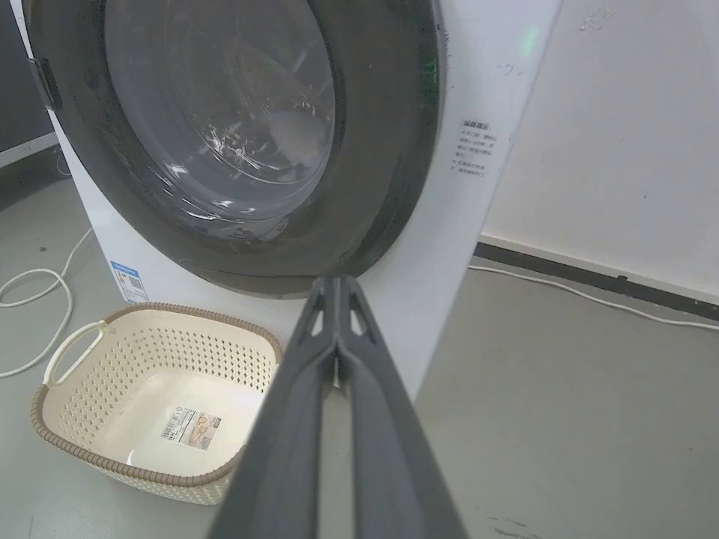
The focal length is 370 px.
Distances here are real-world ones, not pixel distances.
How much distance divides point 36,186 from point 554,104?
1530 mm

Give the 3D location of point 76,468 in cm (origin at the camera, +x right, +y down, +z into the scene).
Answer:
(-42.6, 30.2, 50.4)

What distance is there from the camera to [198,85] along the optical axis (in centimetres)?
43.1

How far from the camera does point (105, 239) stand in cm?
61.4

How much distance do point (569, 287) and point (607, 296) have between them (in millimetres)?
87

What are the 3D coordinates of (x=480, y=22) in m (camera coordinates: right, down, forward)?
(0.090, -0.184, 0.275)

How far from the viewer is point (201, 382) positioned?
634 millimetres

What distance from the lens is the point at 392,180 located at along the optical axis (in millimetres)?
317

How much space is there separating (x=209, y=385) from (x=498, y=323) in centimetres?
61.5

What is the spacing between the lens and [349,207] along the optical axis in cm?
35.7

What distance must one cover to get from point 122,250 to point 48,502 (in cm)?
39.8

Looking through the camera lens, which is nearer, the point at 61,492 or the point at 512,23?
the point at 512,23

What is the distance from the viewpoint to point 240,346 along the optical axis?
1.916 feet

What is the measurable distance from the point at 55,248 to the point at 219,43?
0.831m

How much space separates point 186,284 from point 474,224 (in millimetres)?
480

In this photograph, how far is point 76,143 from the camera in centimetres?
45.0

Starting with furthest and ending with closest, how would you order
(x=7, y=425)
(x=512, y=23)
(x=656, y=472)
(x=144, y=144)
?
(x=656, y=472), (x=7, y=425), (x=144, y=144), (x=512, y=23)

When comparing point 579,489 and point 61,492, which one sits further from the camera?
point 579,489

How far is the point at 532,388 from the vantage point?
71.4 centimetres

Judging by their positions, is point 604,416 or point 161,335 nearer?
point 161,335

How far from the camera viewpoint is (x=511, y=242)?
953mm

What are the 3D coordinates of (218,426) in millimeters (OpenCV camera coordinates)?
(-231, 258, 580)

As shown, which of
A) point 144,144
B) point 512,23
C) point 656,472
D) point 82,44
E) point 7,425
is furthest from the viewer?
point 656,472
